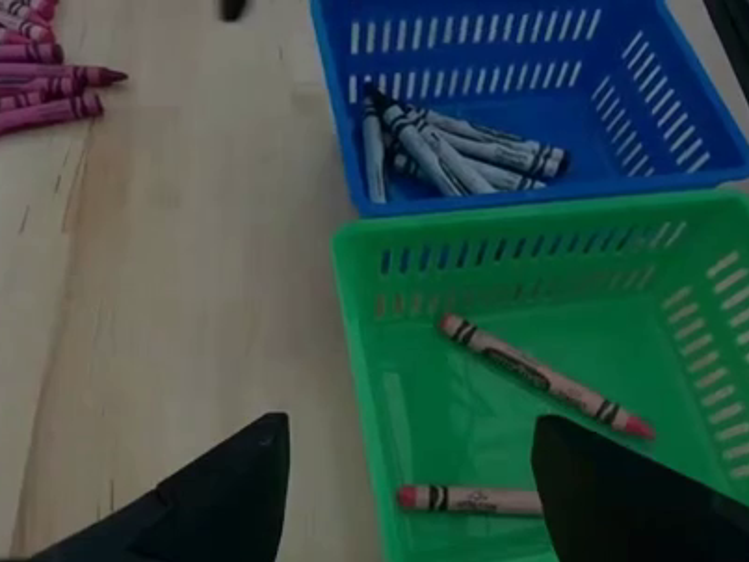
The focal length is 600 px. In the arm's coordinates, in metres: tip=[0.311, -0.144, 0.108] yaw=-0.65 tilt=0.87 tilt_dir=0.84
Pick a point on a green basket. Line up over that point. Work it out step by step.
Green basket: pixel (638, 287)
Where the gripper would land: (383, 516)
Gap right in the picture ≈ 0.113 m
Gap up in the picture ≈ 0.104 m
Picture right, in the arm's axes = (cos(yaw), sin(yaw)) = (cos(-0.65), sin(-0.65)) = (0.796, -0.605)
Picture up, in the arm's axes = (-sin(yaw), cos(yaw)) = (0.605, 0.796)
Move = gap right × picture right + gap up × picture up = 0.113 × (0.796, -0.605) + 0.104 × (0.605, 0.796) = (0.153, 0.014) m
Goal = tip + move = (0.311, -0.144) + (0.153, 0.014) = (0.464, -0.130) m
Length of the move = √(0.153² + 0.014²) = 0.154 m
Lined up before the move (within 0.02 m)? 0.154 ≥ 0.02, so no
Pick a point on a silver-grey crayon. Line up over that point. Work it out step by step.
Silver-grey crayon: pixel (372, 138)
Where the gripper would land: (383, 516)
Gap right in the picture ≈ 0.002 m
Gap up in the picture ≈ 0.170 m
Picture right, in the arm's axes = (cos(yaw), sin(yaw)) = (cos(-0.65), sin(-0.65)) = (0.796, -0.605)
Picture up, in the arm's axes = (-sin(yaw), cos(yaw)) = (0.605, 0.796)
Move = gap right × picture right + gap up × picture up = 0.002 × (0.796, -0.605) + 0.170 × (0.605, 0.796) = (0.104, 0.134) m
Goal = tip + move = (0.311, -0.144) + (0.104, 0.134) = (0.415, -0.010) m
Length of the move = √(0.104² + 0.134²) = 0.170 m
Lined up before the move (within 0.02 m)? 0.170 ≥ 0.02, so no
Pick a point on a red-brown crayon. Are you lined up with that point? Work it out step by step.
Red-brown crayon: pixel (67, 110)
Where the gripper would land: (383, 516)
Gap right in the picture ≈ -0.137 m
Gap up in the picture ≈ 0.191 m
Picture right, in the arm's axes = (cos(yaw), sin(yaw)) = (cos(-0.65), sin(-0.65)) = (0.796, -0.605)
Picture up, in the arm's axes = (-sin(yaw), cos(yaw)) = (0.605, 0.796)
Move = gap right × picture right + gap up × picture up = -0.137 × (0.796, -0.605) + 0.191 × (0.605, 0.796) = (0.007, 0.235) m
Goal = tip + move = (0.311, -0.144) + (0.007, 0.235) = (0.318, 0.091) m
Length of the move = √(0.007² + 0.235²) = 0.235 m
Lined up (within 0.02 m)? 0.235 ≥ 0.02, so no
